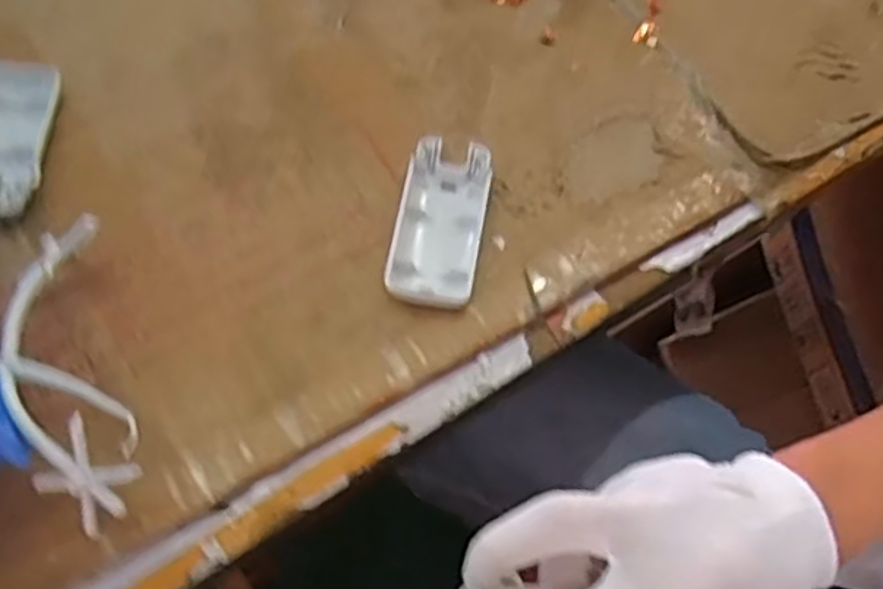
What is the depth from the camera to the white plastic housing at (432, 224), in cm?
44.4
